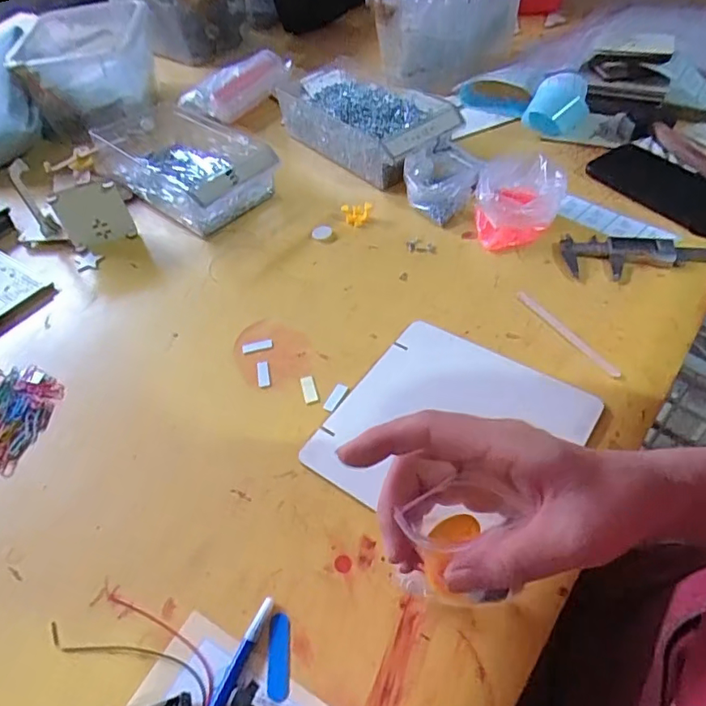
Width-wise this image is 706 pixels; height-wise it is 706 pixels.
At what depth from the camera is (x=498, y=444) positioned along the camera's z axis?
257 mm

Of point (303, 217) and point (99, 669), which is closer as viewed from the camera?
point (99, 669)

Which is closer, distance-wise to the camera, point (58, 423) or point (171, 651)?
point (171, 651)

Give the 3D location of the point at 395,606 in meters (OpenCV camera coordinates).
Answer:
(0.028, 0.165, 0.340)

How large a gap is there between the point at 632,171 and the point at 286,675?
2.084 ft

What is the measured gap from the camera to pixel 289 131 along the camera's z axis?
29.79 inches

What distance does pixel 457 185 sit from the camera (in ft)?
1.946

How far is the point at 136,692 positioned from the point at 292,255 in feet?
1.378

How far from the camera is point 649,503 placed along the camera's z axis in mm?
262

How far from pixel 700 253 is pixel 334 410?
0.408 metres

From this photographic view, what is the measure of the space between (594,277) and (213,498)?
1.356 ft

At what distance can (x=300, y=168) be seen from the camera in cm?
70.0

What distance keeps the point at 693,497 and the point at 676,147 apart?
0.552 meters

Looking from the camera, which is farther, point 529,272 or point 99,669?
point 529,272

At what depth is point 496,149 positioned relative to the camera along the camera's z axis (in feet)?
2.377

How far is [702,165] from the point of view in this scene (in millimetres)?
615

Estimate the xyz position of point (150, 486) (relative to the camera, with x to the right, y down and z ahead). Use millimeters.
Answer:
(-159, 105, 411)

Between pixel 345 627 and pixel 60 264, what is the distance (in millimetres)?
520

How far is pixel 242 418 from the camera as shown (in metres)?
0.450

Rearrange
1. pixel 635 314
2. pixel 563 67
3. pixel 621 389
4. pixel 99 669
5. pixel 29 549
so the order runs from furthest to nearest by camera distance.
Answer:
pixel 563 67, pixel 635 314, pixel 621 389, pixel 29 549, pixel 99 669

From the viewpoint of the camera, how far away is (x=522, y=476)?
255 mm

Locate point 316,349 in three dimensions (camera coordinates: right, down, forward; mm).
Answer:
(-34, -3, 489)

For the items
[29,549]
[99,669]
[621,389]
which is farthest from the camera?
[621,389]
